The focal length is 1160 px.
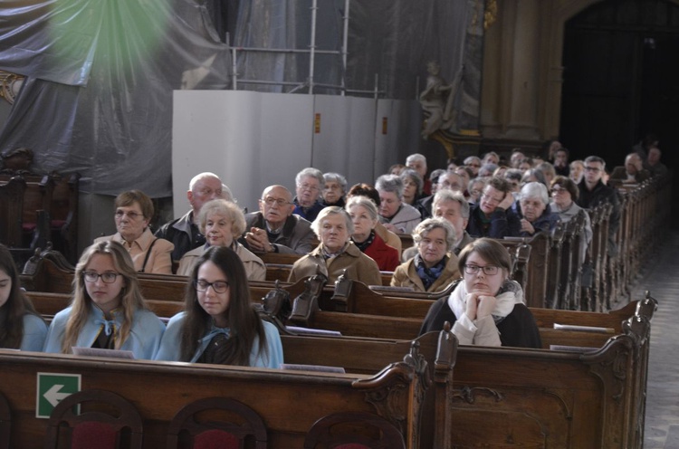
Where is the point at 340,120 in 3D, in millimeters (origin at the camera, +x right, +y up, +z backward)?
(14, 1104, -12305)

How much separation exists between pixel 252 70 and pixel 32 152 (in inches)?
96.2

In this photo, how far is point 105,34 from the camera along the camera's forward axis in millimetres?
11586

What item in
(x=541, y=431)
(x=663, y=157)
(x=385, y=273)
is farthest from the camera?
(x=663, y=157)

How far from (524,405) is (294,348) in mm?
920

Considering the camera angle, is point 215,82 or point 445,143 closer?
point 215,82

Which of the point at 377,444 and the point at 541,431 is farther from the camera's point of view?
the point at 541,431

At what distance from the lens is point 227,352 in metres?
4.06

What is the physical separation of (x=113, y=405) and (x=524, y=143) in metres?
14.7

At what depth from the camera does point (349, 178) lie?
43.4ft

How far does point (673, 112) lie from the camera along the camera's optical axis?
779 inches

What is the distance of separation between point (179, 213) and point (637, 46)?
10115mm

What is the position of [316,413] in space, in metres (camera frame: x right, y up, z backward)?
(-0.07, -0.58, -3.54)

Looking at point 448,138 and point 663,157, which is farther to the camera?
point 663,157

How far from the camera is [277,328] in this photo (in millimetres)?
4574

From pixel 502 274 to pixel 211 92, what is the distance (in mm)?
6595

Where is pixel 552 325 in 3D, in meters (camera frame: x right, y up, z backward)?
(1.03, -0.49, -5.57)

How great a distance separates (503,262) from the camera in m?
4.75

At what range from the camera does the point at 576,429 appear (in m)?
4.46

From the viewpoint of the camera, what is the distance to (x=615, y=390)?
14.3 ft

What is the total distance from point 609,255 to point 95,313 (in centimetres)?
735

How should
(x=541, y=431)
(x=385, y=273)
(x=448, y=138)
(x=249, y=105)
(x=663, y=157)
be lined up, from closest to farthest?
(x=541, y=431) < (x=385, y=273) < (x=249, y=105) < (x=448, y=138) < (x=663, y=157)

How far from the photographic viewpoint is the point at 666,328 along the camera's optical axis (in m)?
9.91
